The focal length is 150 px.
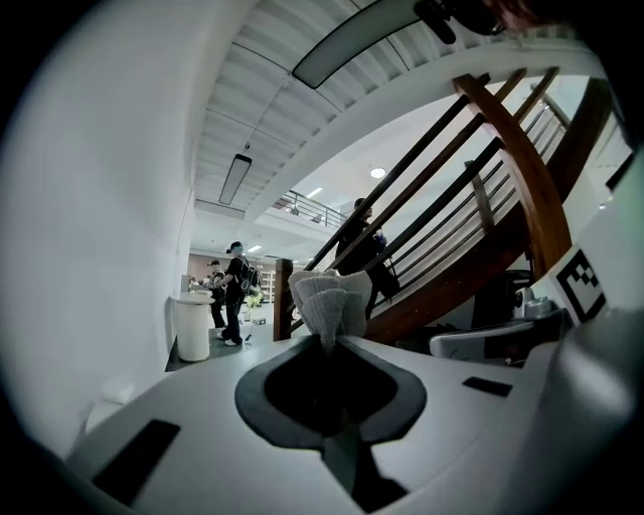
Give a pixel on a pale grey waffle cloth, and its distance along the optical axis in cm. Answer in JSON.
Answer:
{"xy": [330, 295], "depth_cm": 10.7}

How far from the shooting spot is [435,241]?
1.80 meters

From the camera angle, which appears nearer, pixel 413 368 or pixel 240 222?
pixel 413 368

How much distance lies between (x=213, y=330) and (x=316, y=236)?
11.500ft

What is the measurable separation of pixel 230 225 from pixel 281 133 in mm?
3035

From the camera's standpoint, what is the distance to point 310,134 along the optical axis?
4.626 feet

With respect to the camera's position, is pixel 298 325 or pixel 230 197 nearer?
pixel 298 325

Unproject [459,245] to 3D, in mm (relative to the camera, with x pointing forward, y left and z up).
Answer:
(1547, -1692, 171)

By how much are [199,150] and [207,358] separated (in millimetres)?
2636

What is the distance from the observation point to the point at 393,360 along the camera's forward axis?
6.4 cm

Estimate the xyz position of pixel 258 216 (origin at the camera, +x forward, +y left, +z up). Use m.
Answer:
(3.029, 1.421, 0.912)

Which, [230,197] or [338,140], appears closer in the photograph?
[338,140]

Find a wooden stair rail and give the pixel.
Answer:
(522, 171)

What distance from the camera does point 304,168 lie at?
5.711 feet

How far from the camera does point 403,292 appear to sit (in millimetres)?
2044

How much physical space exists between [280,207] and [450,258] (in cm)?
397.3

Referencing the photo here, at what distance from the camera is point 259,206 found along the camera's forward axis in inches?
109.36

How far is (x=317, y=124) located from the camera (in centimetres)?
128.2

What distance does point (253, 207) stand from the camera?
9.544 feet
